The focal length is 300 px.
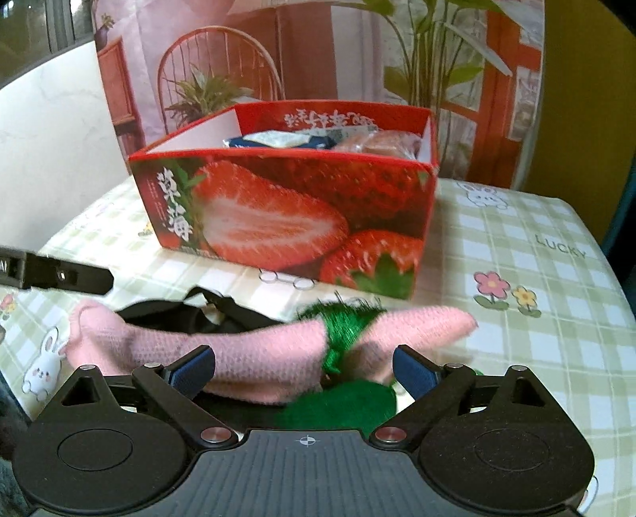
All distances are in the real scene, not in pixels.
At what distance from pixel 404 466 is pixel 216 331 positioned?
231 mm

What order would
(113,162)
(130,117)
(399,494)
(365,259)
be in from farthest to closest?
(113,162) > (130,117) > (365,259) > (399,494)

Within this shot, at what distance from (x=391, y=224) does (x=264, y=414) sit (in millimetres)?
167

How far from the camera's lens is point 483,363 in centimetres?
20.5

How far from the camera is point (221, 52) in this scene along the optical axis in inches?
19.95

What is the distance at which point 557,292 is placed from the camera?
246 millimetres

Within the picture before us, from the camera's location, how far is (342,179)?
0.20 meters

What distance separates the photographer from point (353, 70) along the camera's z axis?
0.47 metres

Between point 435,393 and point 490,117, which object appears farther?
point 490,117

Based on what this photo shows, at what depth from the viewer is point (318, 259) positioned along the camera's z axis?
0.27 metres

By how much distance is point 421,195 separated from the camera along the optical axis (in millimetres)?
189

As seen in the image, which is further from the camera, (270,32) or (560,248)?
(270,32)

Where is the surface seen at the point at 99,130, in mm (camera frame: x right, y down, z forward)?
(-841, -598, 873)

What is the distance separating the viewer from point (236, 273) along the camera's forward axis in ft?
1.02

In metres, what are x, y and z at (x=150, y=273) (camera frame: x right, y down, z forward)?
(-0.190, -0.006, 0.326)

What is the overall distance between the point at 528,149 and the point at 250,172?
530 millimetres

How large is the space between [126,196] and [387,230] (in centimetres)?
54.5
